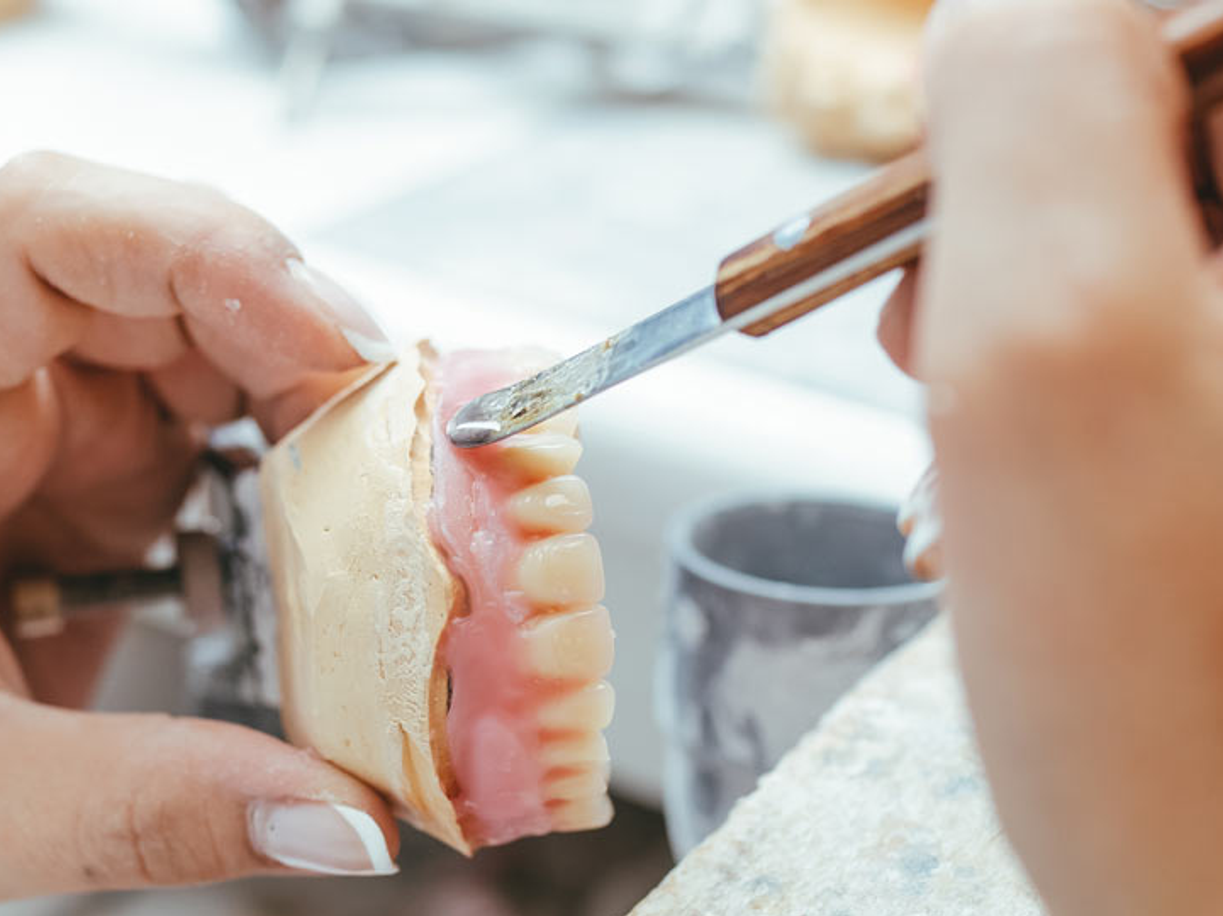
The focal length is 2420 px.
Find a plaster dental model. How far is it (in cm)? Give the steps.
Position in the image: (443, 608)
Endpoints: (375, 377), (509, 840)
Apparent size = √((509 − 375)² + (840 − 377)²) = 482 px
Real size ≈ 6.1 cm
Depth = focal length × real size ÷ apparent size = 2420 × 6.1 ÷ 482 = 30.6 cm
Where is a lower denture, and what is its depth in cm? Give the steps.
Position in the image: (501, 633)
Endpoints: (470, 351), (531, 833)
Apparent size = √((531 − 470)² + (833 − 351)²) = 486 px
Real size ≈ 6.1 cm
Depth = focal length × real size ÷ apparent size = 2420 × 6.1 ÷ 486 = 30.4 cm
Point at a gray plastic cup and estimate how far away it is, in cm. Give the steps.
Position in the image: (769, 635)
Endpoints: (672, 852), (852, 497)
Apparent size = √((852 − 672)² + (852 − 497)²) = 398 px
Real size ≈ 6.4 cm
Depth = focal length × real size ÷ apparent size = 2420 × 6.4 ÷ 398 = 38.9 cm
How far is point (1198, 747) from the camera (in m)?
0.221
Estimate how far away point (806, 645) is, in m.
0.379
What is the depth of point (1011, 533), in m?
0.219
